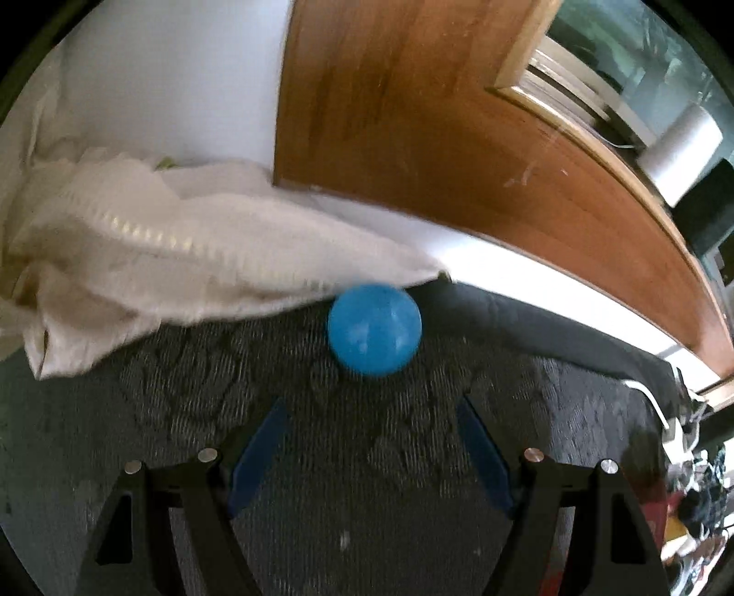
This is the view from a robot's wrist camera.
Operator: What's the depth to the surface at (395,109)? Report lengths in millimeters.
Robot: roughly 116 mm
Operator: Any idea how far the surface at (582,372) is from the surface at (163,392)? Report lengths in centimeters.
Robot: roughly 35.1 cm
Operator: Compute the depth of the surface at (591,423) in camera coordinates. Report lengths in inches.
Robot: roughly 7.9 in
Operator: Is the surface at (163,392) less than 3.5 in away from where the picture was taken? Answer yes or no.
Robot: no
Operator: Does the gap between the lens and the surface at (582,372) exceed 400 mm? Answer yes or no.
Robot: no
